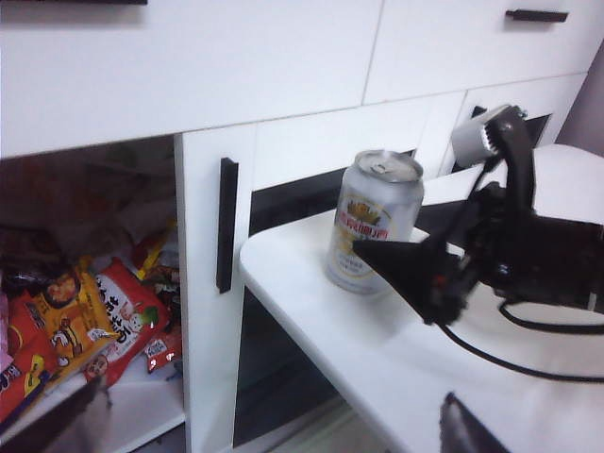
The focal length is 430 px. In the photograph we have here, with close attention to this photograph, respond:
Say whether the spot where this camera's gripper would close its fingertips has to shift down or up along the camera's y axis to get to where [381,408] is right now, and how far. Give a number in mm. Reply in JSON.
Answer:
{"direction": "down", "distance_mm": 80}

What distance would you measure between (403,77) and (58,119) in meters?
0.335

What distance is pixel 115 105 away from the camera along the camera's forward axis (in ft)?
0.947

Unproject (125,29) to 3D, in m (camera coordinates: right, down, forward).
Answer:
(-0.115, -0.124, 0.270)

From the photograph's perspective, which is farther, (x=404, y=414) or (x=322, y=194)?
(x=322, y=194)

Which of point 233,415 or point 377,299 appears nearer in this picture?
point 377,299

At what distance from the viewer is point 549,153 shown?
2.436ft

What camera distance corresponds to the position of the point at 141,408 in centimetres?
56.2

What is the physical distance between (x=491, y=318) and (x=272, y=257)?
0.651 feet

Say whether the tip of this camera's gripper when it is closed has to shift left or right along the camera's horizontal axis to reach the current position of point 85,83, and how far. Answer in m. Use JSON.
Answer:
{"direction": "left", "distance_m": 0.132}

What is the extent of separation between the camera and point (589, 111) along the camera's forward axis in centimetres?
80.0

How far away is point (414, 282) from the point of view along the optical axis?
0.937 feet

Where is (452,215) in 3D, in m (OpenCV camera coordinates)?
(0.115, -0.010, 0.346)

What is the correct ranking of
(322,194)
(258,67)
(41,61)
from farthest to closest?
(322,194) → (258,67) → (41,61)

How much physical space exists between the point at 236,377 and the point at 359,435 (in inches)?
9.74

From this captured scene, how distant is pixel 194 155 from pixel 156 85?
0.210 feet

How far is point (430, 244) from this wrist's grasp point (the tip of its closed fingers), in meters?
0.199

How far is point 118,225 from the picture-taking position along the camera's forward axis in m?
0.786

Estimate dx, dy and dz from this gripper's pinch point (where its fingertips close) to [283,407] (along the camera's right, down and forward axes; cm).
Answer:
(-3.3, 25.2, 59.9)

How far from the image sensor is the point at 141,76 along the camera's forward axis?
0.290 m

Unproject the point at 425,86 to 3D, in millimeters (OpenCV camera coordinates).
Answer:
(132, -162, 494)

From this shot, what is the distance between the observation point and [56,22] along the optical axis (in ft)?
0.801

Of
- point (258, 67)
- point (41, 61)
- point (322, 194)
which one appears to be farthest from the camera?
point (322, 194)

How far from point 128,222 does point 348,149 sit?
1.645ft

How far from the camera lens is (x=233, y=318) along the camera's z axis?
492 millimetres

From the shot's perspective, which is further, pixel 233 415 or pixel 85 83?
pixel 233 415

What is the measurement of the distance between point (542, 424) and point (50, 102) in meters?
0.375
